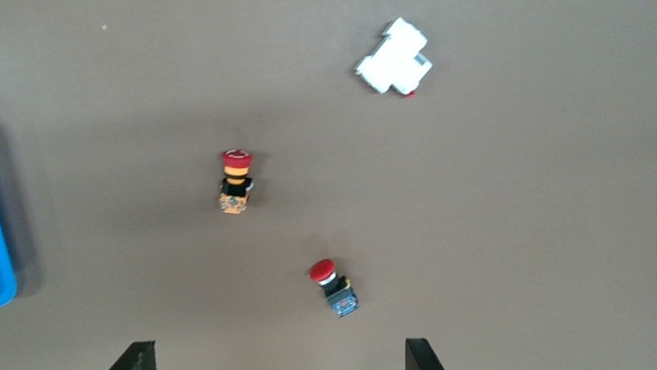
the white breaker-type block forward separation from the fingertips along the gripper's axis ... 348 millimeters.
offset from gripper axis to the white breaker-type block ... 117 millimeters to the right, 168 millimeters up.
